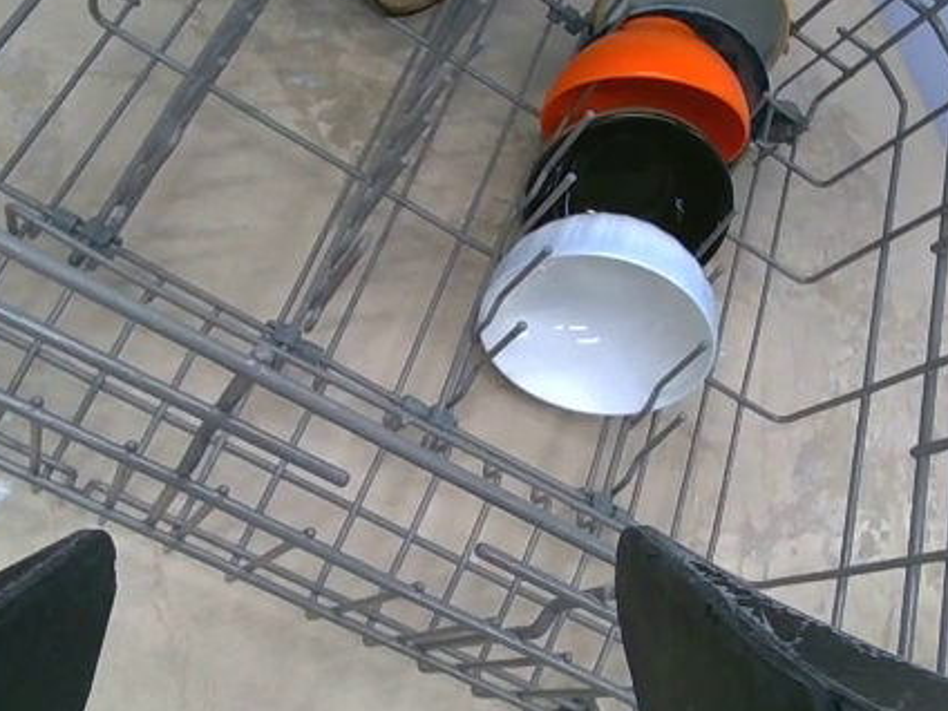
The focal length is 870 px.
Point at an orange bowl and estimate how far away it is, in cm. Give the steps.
Location: (656, 63)
Endpoints: (562, 72), (744, 94)
Size in pixels = sqrt((744 - 562)^2 + (94 - 72)^2) = 183 px
Actual size: about 9.6 cm
Depth = focal length * actual size / size in pixels = 870 * 9.6 / 183 = 45.6 cm
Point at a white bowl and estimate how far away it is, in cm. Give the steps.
Location: (615, 305)
Endpoints: (479, 314), (716, 314)
Size in pixels = 716 - 479 = 237 px
Actual size: about 11.7 cm
Depth = focal length * actual size / size in pixels = 870 * 11.7 / 237 = 42.9 cm
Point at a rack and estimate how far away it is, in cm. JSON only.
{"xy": [124, 86], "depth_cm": 47.1}
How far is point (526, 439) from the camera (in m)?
0.49
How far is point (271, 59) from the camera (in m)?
0.51
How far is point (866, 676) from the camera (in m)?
0.08
